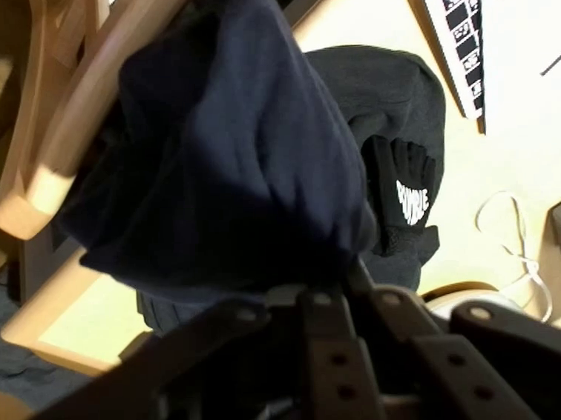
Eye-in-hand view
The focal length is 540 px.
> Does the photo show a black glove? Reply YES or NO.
YES
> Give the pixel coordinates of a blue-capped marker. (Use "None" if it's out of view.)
None
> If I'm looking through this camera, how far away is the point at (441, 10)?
~48.3 centimeters
